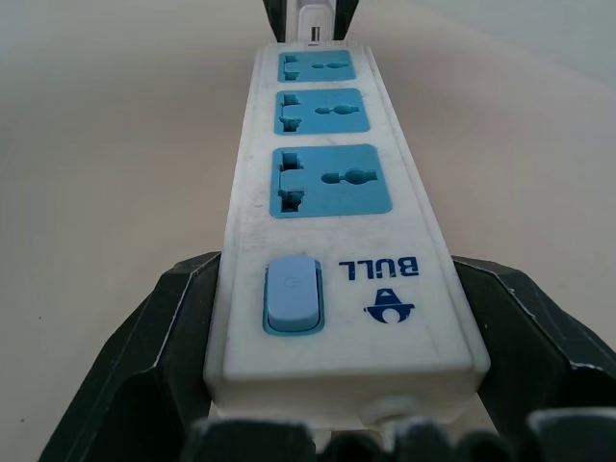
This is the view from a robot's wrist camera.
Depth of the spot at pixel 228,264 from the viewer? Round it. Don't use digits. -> three inches
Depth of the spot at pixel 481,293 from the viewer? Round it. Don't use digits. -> three inches
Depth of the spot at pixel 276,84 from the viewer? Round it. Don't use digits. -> six inches
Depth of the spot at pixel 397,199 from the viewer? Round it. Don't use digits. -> four inches
